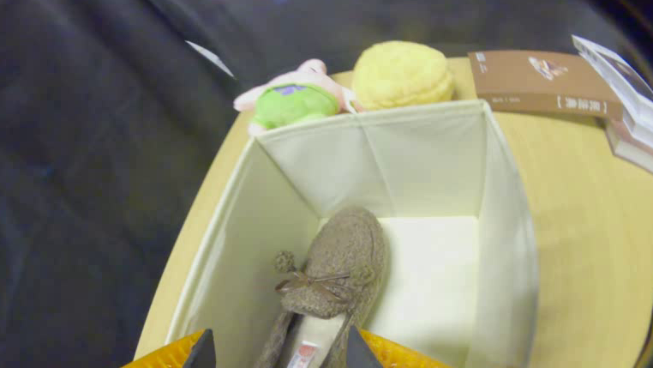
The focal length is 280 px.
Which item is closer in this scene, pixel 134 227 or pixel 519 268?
pixel 519 268

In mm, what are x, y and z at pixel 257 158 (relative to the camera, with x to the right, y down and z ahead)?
(-56, -25, 228)

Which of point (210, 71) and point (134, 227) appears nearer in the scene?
point (134, 227)

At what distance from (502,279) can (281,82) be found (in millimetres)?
445

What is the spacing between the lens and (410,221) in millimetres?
285

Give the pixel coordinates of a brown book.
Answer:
(537, 84)

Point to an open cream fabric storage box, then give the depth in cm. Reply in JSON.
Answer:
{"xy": [507, 234], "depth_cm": 13.7}

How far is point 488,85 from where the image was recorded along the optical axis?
358 mm

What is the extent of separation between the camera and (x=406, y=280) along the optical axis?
25.2cm

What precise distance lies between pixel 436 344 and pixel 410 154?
191mm

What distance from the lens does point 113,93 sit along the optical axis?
0.462 metres

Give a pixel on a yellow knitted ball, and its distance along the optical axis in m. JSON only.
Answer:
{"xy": [402, 75], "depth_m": 0.359}

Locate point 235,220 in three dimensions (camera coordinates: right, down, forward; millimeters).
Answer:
(-65, 29, 193)

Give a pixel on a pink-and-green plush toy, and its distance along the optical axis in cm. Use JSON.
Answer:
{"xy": [289, 101], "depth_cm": 42.3}

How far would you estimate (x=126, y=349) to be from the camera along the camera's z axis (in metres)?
0.362

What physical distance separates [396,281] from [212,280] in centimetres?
17.7

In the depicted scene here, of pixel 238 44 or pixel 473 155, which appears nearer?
pixel 473 155

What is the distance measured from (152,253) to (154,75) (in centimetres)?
50.2

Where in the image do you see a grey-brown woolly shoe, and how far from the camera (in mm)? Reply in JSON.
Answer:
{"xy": [332, 286], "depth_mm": 204}

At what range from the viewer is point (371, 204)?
0.284 metres

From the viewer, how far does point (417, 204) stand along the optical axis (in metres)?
0.263

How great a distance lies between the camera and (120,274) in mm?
418
